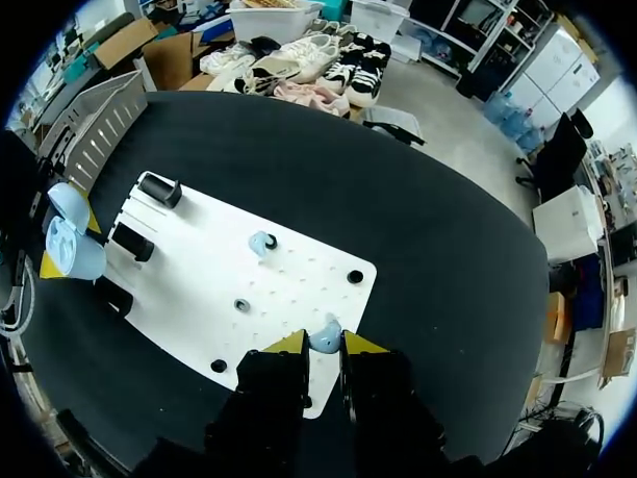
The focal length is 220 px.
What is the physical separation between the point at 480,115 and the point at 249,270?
2.754 metres

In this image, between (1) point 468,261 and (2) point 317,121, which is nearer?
(1) point 468,261

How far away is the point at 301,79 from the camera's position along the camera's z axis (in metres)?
0.599

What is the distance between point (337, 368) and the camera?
16.8 centimetres

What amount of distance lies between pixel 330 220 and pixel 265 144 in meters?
0.122

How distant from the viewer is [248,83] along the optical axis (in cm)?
51.8

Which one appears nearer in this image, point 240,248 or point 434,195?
point 240,248

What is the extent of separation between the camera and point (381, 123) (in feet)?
3.512

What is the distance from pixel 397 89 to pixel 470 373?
205.0 centimetres

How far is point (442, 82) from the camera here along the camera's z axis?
1730 millimetres

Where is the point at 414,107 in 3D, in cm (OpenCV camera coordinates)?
(77.5, -108.9, 144.4)

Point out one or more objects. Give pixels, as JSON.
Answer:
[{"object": "small blue earbud", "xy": [323, 336]}]

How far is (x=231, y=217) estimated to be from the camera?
0.199 metres

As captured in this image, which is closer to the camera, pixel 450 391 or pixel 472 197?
pixel 450 391

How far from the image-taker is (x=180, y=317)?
0.540ft

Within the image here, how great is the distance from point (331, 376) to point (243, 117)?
317 mm

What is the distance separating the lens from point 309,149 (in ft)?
0.792

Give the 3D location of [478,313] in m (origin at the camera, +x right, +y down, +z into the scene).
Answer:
(0.194, 0.089, 0.203)
